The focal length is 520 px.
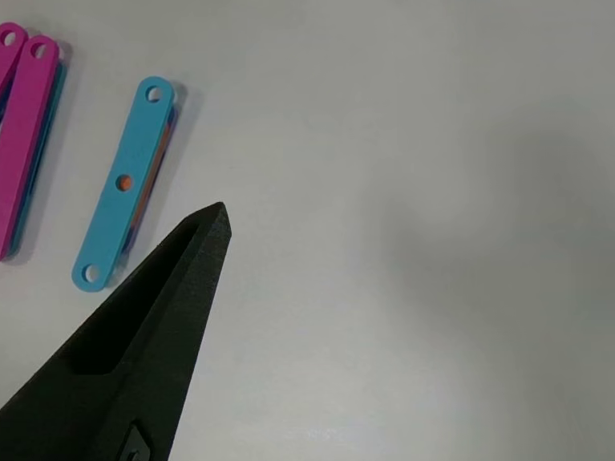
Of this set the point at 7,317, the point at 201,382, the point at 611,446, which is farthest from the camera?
the point at 7,317

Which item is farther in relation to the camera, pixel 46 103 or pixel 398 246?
pixel 46 103

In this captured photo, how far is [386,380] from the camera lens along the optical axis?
0.839ft

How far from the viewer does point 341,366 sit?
0.859ft

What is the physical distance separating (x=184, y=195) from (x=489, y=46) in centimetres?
18.3

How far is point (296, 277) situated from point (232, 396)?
68mm

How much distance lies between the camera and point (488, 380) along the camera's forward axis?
0.24 meters

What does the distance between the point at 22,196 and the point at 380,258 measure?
0.20 meters

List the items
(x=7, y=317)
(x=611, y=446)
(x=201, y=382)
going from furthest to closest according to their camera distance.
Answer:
(x=7, y=317), (x=201, y=382), (x=611, y=446)

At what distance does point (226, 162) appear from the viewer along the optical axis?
294 millimetres

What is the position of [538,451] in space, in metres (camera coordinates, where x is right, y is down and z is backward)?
(0.110, 0.106, -0.234)

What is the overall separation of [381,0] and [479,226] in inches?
5.43

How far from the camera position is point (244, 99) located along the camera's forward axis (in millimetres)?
297

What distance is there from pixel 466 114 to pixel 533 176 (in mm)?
48

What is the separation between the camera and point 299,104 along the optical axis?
28.9cm

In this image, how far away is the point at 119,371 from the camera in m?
0.08

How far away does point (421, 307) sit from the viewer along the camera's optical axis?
0.26 meters

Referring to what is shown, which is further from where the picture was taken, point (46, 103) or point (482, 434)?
point (46, 103)

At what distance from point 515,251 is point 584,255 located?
0.114 feet

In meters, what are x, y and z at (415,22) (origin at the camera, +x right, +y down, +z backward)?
(0.060, -0.115, -0.282)

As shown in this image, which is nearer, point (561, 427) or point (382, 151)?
point (561, 427)

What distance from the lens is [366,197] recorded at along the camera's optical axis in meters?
0.27

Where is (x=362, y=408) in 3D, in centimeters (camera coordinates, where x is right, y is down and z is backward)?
(2.8, 8.8, -25.6)
